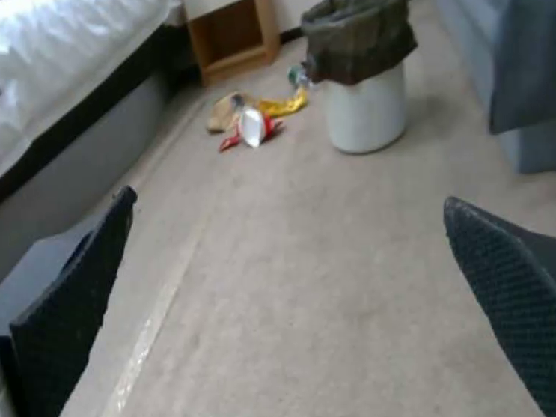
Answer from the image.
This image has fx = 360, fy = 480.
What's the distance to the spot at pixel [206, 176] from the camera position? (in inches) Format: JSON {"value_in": 44.7}
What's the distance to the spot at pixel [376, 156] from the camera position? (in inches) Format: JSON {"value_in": 36.0}
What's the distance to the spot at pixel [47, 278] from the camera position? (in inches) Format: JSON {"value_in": 3.2}
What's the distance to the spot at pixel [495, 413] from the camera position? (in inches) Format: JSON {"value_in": 16.3}
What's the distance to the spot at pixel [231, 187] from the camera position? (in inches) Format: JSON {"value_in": 40.7}
